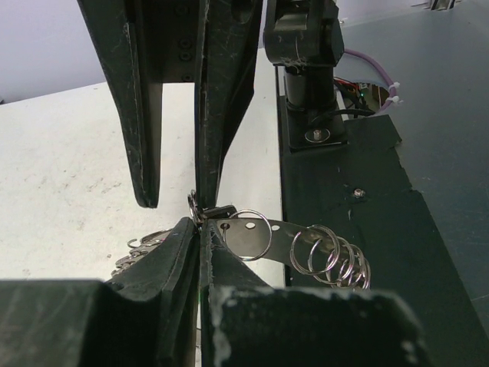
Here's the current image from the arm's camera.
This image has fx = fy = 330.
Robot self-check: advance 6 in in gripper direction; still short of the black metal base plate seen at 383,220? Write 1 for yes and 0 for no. 0
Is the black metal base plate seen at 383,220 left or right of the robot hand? right
